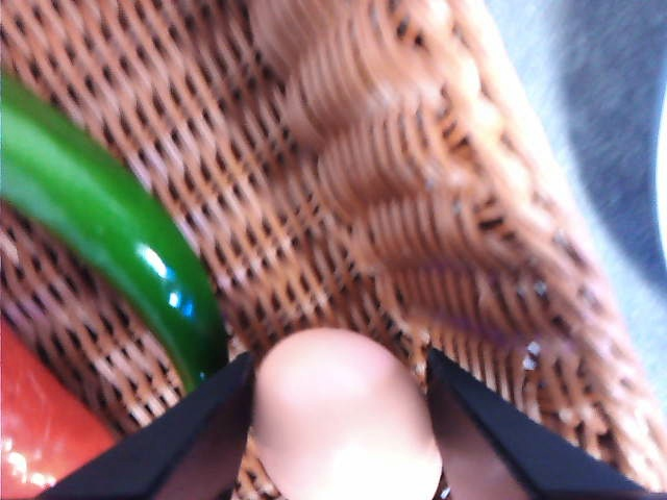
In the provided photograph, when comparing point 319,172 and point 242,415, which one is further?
point 319,172

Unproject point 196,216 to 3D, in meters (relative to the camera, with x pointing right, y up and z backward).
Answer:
(-0.043, 0.010, -0.136)

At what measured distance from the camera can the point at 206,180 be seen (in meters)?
0.138

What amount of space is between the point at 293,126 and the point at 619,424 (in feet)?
0.348

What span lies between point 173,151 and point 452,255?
82mm

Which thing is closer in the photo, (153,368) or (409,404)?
(409,404)

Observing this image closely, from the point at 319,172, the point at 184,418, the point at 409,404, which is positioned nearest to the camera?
the point at 184,418

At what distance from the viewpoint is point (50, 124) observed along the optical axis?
107 millimetres

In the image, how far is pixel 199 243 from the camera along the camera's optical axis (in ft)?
0.450

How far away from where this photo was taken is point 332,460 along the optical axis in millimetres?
102

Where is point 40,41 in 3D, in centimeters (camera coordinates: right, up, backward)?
(-8.1, 5.5, -12.5)

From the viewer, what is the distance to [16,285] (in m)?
0.132

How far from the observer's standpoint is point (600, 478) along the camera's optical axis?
70mm

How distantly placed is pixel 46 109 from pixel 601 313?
0.424 feet

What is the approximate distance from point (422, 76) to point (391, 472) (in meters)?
0.083

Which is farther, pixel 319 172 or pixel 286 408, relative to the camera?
pixel 319 172

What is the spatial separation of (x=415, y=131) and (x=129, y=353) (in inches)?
4.18

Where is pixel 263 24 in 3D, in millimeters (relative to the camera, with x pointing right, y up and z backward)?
(-22, 59, -124)

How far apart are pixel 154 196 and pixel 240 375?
2.28 inches

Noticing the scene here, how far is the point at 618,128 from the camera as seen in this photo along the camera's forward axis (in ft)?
0.511

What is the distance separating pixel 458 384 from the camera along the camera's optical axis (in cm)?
10.4

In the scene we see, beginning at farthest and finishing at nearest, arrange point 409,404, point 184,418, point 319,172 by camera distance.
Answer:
1. point 319,172
2. point 409,404
3. point 184,418

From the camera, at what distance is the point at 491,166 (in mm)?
90
